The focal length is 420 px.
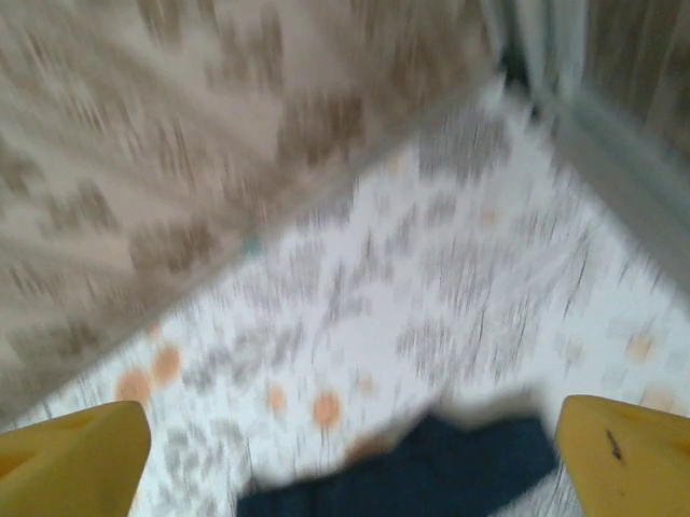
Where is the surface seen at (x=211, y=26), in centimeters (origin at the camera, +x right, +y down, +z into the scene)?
(-6.5, -11.1, 19.9)

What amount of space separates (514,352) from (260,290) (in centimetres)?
17.1

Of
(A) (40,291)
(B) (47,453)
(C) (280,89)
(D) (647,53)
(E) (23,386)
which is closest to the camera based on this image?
(B) (47,453)

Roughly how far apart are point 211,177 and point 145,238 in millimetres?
69

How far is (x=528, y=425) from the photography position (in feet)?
0.66

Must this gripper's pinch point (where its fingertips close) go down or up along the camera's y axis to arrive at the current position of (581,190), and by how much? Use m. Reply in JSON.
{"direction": "up", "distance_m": 0.071}

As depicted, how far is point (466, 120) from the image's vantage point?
0.855 feet

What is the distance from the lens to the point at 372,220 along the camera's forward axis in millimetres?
271

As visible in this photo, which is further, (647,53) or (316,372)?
(316,372)

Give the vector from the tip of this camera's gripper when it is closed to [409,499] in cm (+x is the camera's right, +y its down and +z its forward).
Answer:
(3.0, 8.8, 12.1)

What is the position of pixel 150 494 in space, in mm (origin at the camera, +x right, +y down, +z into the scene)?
(-139, 167, 293)

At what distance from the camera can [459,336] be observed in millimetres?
227

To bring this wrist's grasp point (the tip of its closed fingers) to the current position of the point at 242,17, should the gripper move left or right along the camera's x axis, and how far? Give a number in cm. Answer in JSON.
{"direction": "left", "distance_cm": 5.2}

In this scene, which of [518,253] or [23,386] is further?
[23,386]

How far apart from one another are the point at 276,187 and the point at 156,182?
0.271 feet

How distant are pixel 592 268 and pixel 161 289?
1.022 feet

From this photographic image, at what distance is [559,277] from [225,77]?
0.20 meters

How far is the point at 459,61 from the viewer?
27.9 cm

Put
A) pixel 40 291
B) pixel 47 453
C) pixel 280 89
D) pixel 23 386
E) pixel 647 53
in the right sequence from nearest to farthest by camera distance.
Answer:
pixel 47 453, pixel 647 53, pixel 280 89, pixel 40 291, pixel 23 386

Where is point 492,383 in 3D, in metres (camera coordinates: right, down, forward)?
(0.073, 0.064, 0.213)

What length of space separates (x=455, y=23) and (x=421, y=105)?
2.13 inches

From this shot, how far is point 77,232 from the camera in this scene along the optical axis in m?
0.27

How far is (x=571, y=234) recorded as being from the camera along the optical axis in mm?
215

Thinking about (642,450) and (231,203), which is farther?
(231,203)

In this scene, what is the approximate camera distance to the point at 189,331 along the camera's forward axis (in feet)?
1.04

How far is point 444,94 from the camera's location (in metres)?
0.29

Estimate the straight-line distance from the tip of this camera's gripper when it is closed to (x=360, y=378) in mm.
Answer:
157
